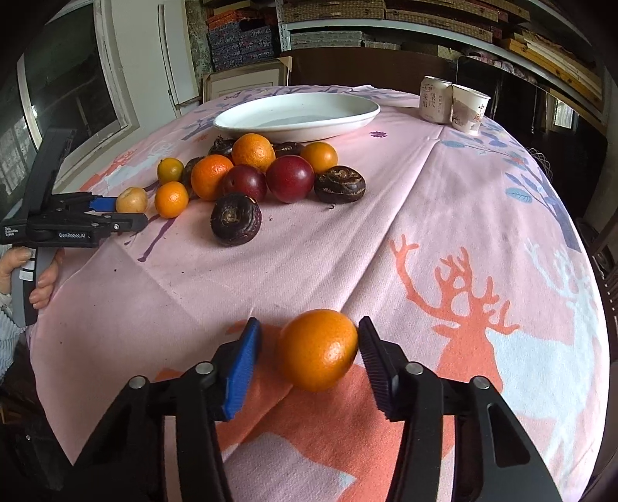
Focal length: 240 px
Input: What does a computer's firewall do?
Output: Filters network traffic
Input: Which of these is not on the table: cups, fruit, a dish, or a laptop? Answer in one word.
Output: Laptop
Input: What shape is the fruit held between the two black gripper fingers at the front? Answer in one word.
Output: Round
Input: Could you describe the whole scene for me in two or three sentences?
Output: A table covered with a pink cloth printed with deer holds a pile of mixed round fruit, some dark wrinkled items, a white oval dish and two patterned cups. A black gripper in front is positioned around an orange, while a person's hand on the left holds another black gripper near the pile. Shelves with stacked items and a window can be seen in the background.
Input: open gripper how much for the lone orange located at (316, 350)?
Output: 0.035 metres
